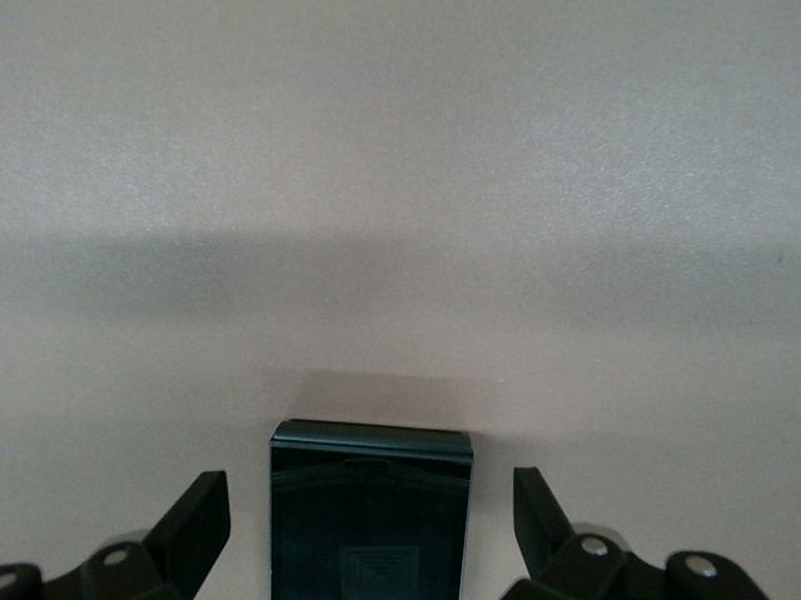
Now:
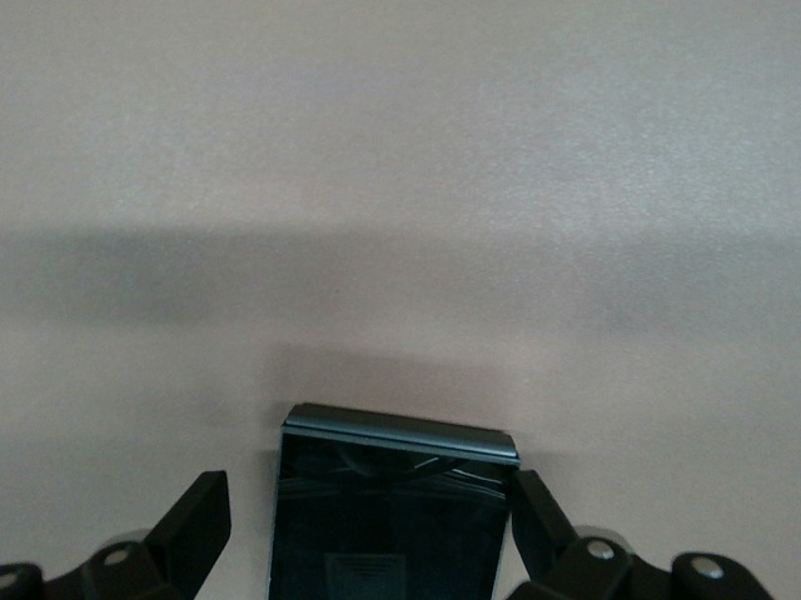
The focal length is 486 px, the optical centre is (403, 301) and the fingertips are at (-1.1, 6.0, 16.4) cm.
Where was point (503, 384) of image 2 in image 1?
[481, 386]
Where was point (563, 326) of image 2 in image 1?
[534, 334]
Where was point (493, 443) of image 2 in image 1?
[454, 444]
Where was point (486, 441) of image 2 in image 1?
[449, 443]
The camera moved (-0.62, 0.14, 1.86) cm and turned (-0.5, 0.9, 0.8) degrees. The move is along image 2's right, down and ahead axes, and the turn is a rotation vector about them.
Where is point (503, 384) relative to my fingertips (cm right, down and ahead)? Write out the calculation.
In image 1: (481, 386)
Lens distortion: small
Without the rotation = (481, 386) rotated by (0.5, -0.9, -0.8) degrees = (474, 380)
Shift in x = 474 - 503 = -29 px
Pixels from centre = 474 - 403 = 71 px
Depth = (focal length × move right - pixels from centre × move ahead) / shift = (486 × (-0.62) - 71 × 1.86) / (-29) = (-301.32 - 132.06) / (-29) = -433.38 / (-29) = 14.9 cm
Right of the camera = (x - centre x) × depth / focal length = (503 - 403) × 14.9 / 486 = 3.1 cm
Down from the camera = (y - centre y) × depth / focal length = (384 - 301) × 14.9 / 486 = 2.5 cm
From the fingertips = (right, down, depth) - fingertips = (3.1, 2.5, 14.9) - (-1.1, 6.0, 16.4) = (4.2, -3.5, -1.5) cm
Is that point where the fingertips would close? no
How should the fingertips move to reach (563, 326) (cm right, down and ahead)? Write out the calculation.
In image 1: (534, 334)
Lens distortion: small
Without the rotation = (534, 334) rotated by (0.5, -0.9, -0.8) degrees = (526, 328)
Shift in x = 526 - 563 = -37 px
Pixels from centre = 526 - 403 = 123 px
Depth = (focal length × move right - pixels from centre × move ahead) / shift = (486 × (-0.62) - 123 × 1.86) / (-37) = (-301.32 - 228.78) / (-37) = -530.1 / (-37) = 14.3 cm
Right of the camera = (x - centre x) × depth / focal length = (563 - 403) × 14.3 / 486 = 4.7 cm
Down from the camera = (y - centre y) × depth / focal length = (326 - 301) × 14.3 / 486 = 0.7 cm
From the fingertips = (right, down, depth) - fingertips = (4.7, 0.7, 14.3) - (-1.1, 6.0, 16.4) = (5.8, -5.3, -2.1) cm
Is that point where the fingertips would close? no
